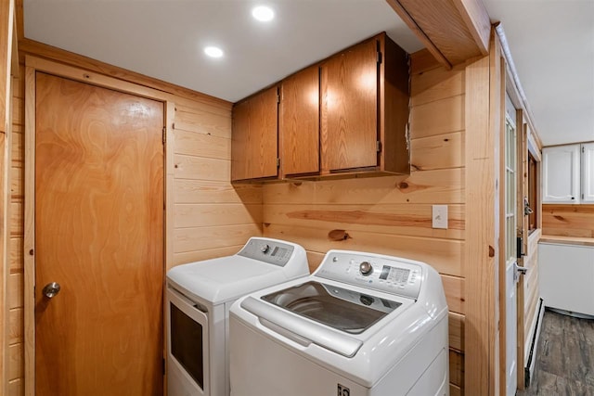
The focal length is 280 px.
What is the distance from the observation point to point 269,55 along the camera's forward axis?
149 cm

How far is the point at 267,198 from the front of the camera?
2.38m

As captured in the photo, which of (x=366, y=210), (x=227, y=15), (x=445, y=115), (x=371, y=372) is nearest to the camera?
(x=371, y=372)

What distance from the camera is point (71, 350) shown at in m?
1.52

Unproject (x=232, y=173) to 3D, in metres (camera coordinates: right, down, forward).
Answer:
(-0.50, -0.19, 2.19)

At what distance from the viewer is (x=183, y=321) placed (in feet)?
5.21

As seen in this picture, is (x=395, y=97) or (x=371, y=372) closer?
(x=371, y=372)

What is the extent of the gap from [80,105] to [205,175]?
0.81m

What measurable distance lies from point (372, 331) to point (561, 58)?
1693 mm

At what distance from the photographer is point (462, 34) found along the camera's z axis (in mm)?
1082

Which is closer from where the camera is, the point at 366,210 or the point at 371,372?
the point at 371,372

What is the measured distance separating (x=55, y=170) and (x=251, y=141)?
111 centimetres

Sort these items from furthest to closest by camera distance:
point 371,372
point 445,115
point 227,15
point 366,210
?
point 366,210 → point 445,115 → point 227,15 → point 371,372

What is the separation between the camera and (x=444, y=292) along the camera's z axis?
1333mm

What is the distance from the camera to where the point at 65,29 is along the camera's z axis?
127 centimetres

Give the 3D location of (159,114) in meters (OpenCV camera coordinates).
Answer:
(-0.90, -0.55, 1.85)

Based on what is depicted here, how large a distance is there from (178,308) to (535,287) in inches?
151

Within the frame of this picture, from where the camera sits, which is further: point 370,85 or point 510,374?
point 510,374

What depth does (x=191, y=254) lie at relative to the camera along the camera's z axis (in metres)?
1.98

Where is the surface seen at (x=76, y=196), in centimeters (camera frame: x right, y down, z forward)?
(-121, -1, 155)

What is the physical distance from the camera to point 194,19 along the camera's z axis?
1.21 m

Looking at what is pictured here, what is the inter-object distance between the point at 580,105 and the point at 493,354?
2.09 m

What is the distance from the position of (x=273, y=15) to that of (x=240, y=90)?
83 cm
